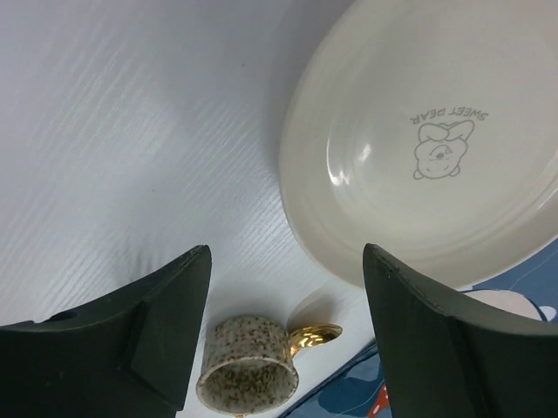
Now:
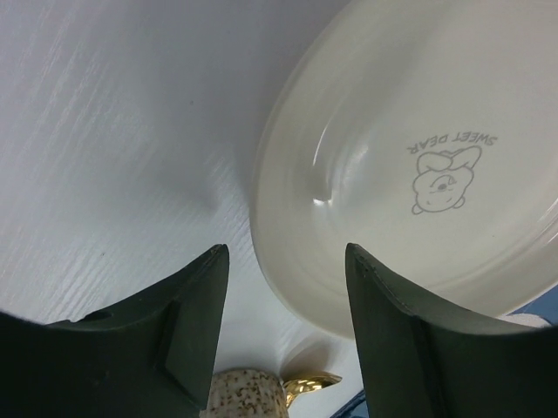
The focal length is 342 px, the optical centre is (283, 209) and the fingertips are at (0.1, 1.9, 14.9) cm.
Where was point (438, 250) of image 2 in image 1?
[435, 216]
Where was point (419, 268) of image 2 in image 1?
[423, 230]
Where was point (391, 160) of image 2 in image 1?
[397, 128]
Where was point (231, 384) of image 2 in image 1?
[244, 326]
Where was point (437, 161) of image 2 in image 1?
[435, 132]
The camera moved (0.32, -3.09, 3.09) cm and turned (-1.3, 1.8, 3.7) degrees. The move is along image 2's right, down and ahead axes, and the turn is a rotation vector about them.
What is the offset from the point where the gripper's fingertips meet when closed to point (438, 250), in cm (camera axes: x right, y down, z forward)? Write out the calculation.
Same point in image 1: (435, 216)
Lens distortion: small
Without the rotation = (435, 216) rotated by (1.3, -1.8, -3.7) degrees = (422, 199)
Disparity in y = 199 − 250 = -51 px
Pixels from centre = 199 − 209 = -10 px
Depth = (focal length × move down − pixels from centre × move ahead) ÷ disparity = (342 × (-3.09) − (-10) × 3.09) ÷ (-51) = (-1056.78 − (-30.9)) ÷ (-51) = -1025.88 ÷ (-51) = 20.1 cm
Right of the camera = (x − centre x) × depth ÷ focal length = (438 − 283) × 20.1 ÷ 342 = 9.1 cm
Down from the camera = (y − centre y) × depth ÷ focal length = (250 − 209) × 20.1 ÷ 342 = 2.4 cm
Offset = (right, down, depth) − fingertips = (9.1, 2.4, 20.1) − (0.1, 1.9, 14.9) = (9.0, 0.5, 5.2) cm
Between the fingers? no
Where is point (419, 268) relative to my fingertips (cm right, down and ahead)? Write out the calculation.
Same point in image 1: (423, 230)
Lens distortion: small
Without the rotation = (423, 230) rotated by (1.3, -1.8, -3.7) degrees = (411, 213)
Disparity in y = 213 − 268 = -55 px
Pixels from centre = 213 − 209 = 4 px
Depth = (focal length × move down − pixels from centre × move ahead) ÷ disparity = (342 × (-3.09) − 4 × 3.09) ÷ (-55) = (-1056.78 − 12.36) ÷ (-55) = -1069.14 ÷ (-55) = 19.4 cm
Right of the camera = (x − centre x) × depth ÷ focal length = (419 − 283) × 19.4 ÷ 342 = 7.7 cm
Down from the camera = (y − centre y) × depth ÷ focal length = (268 − 209) × 19.4 ÷ 342 = 3.3 cm
Offset = (right, down, depth) − fingertips = (7.7, 3.3, 19.4) − (0.1, 1.9, 14.9) = (7.6, 1.4, 4.5) cm
Between the fingers? no
